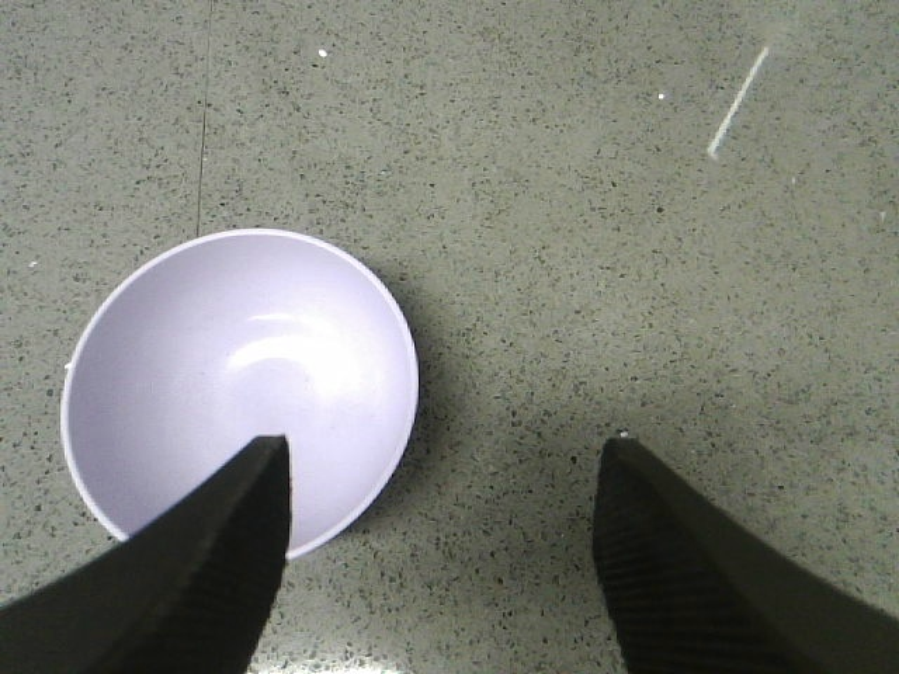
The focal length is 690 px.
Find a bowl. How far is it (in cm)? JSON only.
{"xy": [250, 333], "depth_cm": 31.3}
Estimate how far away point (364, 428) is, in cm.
29.2
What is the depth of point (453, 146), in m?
0.38
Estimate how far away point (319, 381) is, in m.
0.31
